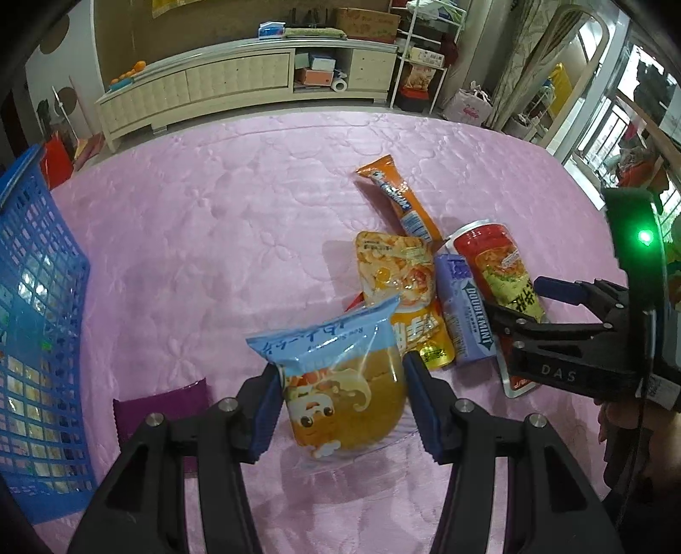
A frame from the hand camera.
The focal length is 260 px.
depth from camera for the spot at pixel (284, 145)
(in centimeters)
27.6
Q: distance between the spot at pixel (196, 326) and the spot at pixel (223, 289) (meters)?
0.035
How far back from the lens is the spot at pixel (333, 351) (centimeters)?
10.6
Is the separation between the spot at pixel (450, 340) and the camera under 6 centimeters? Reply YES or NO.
NO
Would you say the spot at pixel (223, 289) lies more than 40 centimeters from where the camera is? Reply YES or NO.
NO
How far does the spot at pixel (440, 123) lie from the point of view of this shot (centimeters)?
35.5
